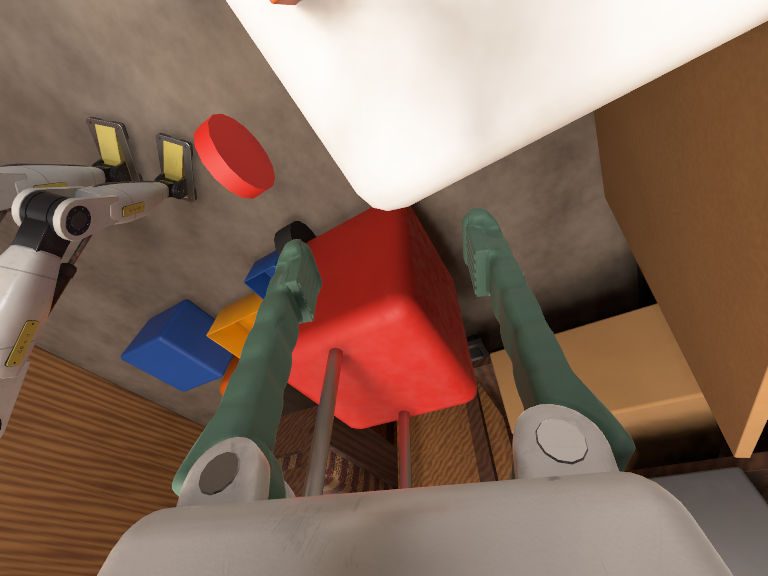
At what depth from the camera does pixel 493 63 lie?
20.4cm

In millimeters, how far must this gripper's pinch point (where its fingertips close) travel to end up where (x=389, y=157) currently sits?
108

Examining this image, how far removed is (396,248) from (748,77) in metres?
0.632

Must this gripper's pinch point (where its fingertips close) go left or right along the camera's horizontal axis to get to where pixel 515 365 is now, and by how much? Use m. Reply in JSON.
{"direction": "right", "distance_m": 0.039}

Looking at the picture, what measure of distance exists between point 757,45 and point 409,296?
55.7cm

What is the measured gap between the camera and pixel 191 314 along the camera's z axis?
1.523 m

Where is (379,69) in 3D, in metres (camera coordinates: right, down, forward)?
(-0.003, -0.145, 0.207)

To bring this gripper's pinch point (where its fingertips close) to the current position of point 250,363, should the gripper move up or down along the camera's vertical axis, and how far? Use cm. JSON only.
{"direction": "down", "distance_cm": 4.6}

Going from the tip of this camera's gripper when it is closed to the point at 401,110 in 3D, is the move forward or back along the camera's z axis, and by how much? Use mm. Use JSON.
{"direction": "forward", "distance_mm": 47}

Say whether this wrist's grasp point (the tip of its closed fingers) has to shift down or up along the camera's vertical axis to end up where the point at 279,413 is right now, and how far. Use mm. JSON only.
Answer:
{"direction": "down", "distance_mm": 64}

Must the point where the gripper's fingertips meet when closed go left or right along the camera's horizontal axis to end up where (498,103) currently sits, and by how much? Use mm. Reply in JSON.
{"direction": "right", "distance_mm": 78}

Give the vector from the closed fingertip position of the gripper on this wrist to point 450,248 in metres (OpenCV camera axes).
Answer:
(0.280, -0.147, 1.142)

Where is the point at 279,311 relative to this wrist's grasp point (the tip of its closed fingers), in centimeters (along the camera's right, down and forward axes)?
(-4.6, 3.0, -4.6)

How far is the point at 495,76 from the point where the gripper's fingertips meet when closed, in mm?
145

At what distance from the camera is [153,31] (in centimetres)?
86.1

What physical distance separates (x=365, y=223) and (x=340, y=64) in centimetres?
83.1

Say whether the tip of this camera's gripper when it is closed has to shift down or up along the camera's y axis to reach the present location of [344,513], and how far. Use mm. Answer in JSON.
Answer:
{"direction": "down", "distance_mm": 58}

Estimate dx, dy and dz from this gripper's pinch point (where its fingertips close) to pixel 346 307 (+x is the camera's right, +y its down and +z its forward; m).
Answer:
(-0.094, 0.068, 0.583)

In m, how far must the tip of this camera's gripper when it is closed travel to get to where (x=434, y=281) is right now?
0.798

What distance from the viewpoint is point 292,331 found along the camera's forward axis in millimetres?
137
